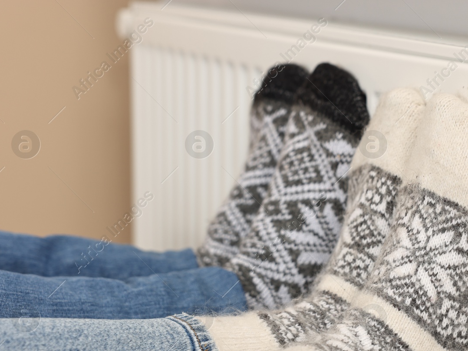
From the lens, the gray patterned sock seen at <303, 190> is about 936mm away.
